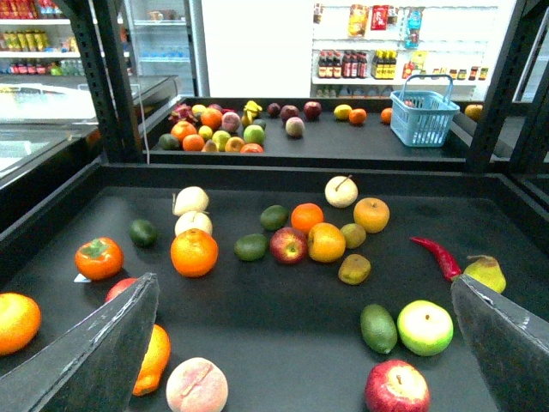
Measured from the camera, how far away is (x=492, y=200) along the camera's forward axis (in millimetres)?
971

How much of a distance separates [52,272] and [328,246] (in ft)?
1.917

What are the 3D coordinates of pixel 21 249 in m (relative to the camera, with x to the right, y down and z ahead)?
(-0.546, 0.085, 0.730)

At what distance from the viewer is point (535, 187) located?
2.974ft

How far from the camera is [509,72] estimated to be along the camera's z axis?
32.98 inches

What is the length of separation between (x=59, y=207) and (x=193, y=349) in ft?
1.808

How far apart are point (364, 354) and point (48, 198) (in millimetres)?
816

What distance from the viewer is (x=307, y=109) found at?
163.0 centimetres

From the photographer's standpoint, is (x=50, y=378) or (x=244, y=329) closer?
(x=50, y=378)

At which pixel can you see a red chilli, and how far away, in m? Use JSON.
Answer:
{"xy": [437, 254], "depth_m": 0.749}

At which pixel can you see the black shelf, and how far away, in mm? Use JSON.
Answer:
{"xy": [283, 336], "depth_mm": 593}

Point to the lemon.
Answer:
(342,112)

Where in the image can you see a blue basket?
[422, 117]

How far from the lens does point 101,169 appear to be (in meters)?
1.048

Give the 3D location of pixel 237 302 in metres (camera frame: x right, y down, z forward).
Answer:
(-0.072, 0.178, 0.656)

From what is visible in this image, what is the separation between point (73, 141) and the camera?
3.578 feet

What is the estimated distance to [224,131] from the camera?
55.52 inches

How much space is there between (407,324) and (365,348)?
0.264 ft

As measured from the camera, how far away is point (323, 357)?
55.6 cm

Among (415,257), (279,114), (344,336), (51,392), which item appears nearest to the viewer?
(51,392)

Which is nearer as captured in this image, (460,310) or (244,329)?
(460,310)
